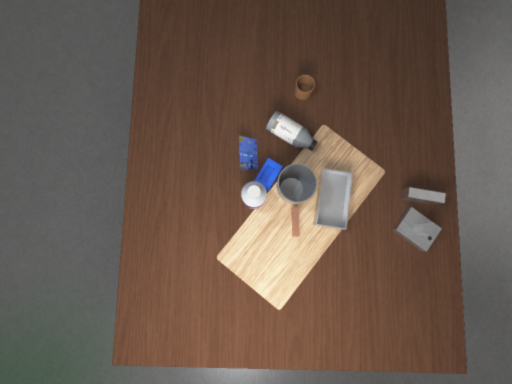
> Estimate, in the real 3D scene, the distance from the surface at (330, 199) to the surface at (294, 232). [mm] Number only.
136
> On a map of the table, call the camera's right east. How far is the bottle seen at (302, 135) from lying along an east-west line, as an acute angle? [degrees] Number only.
33
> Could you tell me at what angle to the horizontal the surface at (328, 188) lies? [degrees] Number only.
0
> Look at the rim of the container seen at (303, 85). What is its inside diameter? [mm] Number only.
48
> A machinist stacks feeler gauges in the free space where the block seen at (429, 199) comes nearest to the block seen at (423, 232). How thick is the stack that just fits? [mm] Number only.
20
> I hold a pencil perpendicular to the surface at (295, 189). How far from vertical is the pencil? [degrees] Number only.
0
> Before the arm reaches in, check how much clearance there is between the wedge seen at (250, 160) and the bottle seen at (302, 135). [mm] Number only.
41
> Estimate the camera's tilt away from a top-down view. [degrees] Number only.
7
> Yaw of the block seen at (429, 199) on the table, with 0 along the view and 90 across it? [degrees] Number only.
81
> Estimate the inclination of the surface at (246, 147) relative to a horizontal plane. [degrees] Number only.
43
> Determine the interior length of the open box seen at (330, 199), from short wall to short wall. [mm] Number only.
145
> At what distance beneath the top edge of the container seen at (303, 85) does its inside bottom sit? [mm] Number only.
42
